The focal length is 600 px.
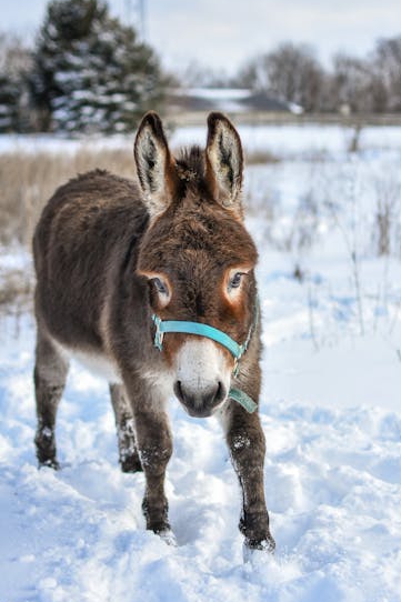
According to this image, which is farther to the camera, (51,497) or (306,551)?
(51,497)

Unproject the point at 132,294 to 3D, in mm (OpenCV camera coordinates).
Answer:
(-327, -31, 2927)

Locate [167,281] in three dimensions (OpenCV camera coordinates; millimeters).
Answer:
(-129, -77, 2350)

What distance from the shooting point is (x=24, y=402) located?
501 centimetres

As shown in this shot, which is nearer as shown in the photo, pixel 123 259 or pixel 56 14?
pixel 123 259

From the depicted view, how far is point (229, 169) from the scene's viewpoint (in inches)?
101

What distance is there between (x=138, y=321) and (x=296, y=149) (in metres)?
25.5

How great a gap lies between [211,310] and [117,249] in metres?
1.16

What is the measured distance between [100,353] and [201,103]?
68.2 metres

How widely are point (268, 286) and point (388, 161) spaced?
1280 cm

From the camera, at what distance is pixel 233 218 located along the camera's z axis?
2.56m

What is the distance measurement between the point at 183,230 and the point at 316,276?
233 inches

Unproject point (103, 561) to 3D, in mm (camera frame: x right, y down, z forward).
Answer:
(-398, 1075, 2546)

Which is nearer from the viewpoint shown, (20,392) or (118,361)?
(118,361)

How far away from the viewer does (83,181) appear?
172 inches

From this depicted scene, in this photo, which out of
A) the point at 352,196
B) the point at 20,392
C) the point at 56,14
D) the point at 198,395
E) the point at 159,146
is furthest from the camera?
the point at 56,14

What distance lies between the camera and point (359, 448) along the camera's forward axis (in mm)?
3731

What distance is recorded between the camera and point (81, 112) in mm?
29183

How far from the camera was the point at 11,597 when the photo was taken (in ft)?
7.69

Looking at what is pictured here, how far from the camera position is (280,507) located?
3222 millimetres

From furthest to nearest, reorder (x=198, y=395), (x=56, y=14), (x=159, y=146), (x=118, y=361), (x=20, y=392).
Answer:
(x=56, y=14), (x=20, y=392), (x=118, y=361), (x=159, y=146), (x=198, y=395)

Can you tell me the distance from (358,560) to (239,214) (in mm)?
1530

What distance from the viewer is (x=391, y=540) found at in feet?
8.70
